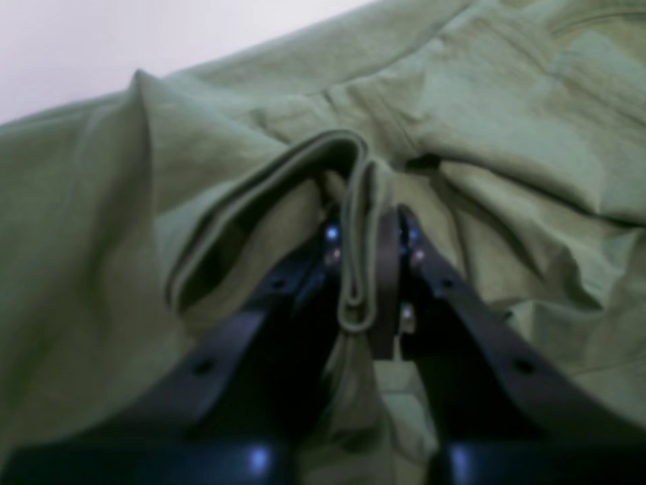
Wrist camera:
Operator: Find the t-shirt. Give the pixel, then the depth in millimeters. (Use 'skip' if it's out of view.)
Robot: <570, 135>, 180 mm
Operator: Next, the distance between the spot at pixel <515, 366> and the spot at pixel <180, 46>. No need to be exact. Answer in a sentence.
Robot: Measured in 3D, the distance from the spot at pixel <515, 366> to the spot at pixel <180, 46> is 186 mm.
